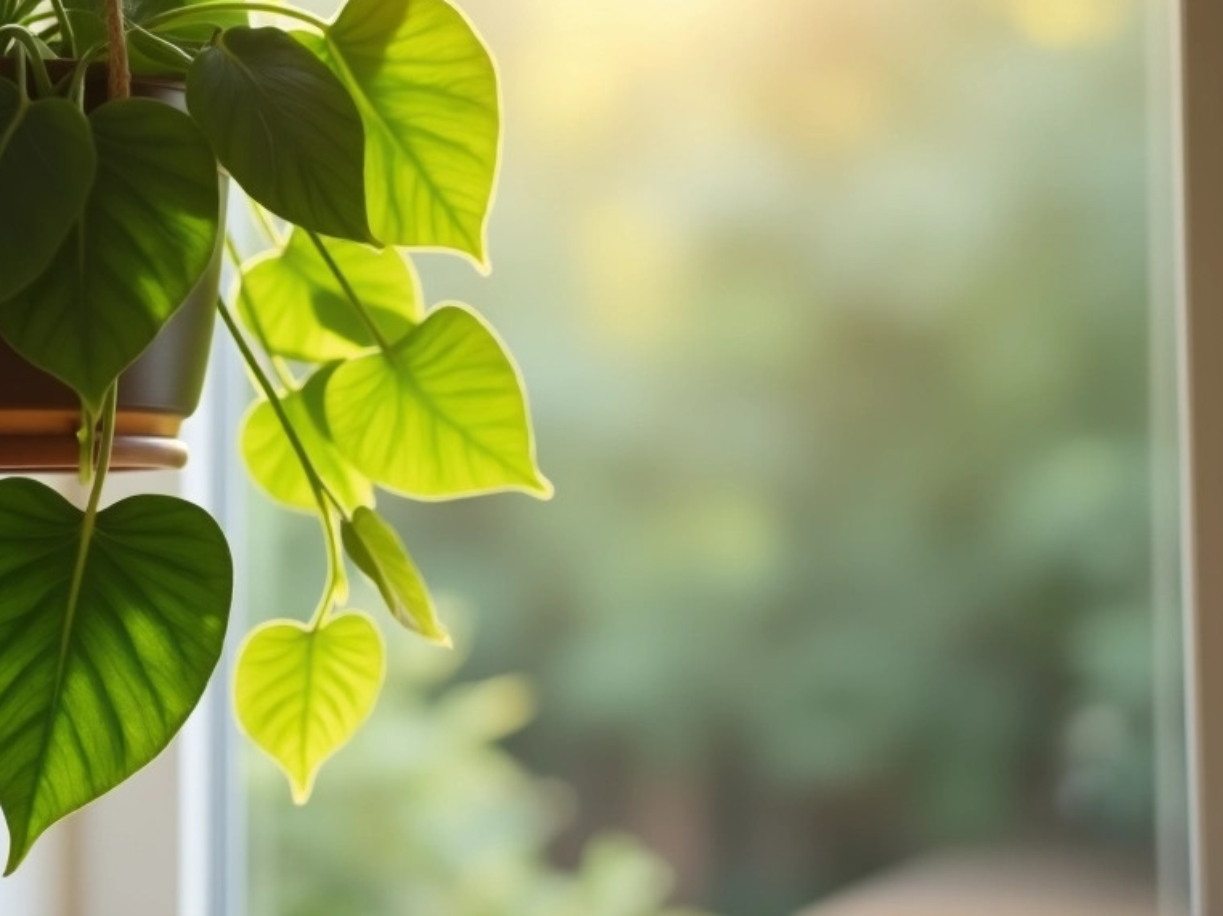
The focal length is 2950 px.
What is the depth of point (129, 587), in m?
0.917
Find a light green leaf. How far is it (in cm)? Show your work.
Pixel: (69, 639)
Endpoints: (7, 870), (124, 499)
Apparent size = √((124 − 7)² + (870 − 499)²) = 389 px
Physical size ≈ 12.0 cm
Distance from the camera = focal length × physical size ÷ apparent size = 2950 × 12.0 ÷ 389 = 91.0 cm
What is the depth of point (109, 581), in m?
0.917
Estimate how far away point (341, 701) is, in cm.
114.7
